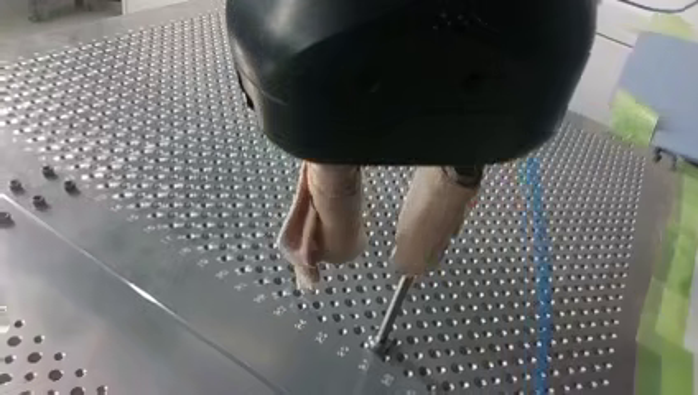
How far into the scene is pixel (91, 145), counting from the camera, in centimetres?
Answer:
It's roughly 50.6 cm from the lens.
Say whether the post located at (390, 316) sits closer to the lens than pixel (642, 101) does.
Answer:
Yes.
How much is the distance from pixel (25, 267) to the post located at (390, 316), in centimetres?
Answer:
Best guess: 27.9 cm.
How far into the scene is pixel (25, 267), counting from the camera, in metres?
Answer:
0.380 m.
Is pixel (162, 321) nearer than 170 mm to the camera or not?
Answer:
No.
